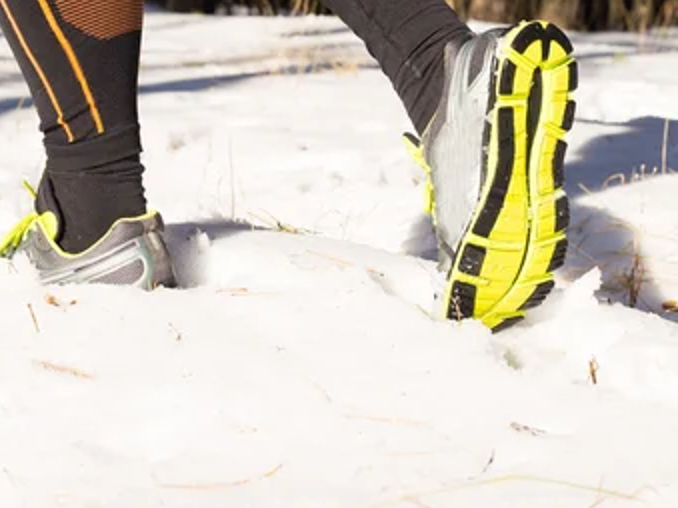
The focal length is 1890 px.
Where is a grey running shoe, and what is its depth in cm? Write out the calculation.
Pixel: (501, 169)
Edge pixels: (489, 325), (513, 29)
Size in pixels = √((513 - 489)² + (325 - 29)²) = 297 px
Actual size ≈ 25.5 cm
Distance from the camera = focal length × actual size / size in pixels = 1890 × 25.5 / 297 = 162.3 cm
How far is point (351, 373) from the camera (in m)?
1.567
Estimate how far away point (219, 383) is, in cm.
153.6
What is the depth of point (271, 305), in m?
1.682
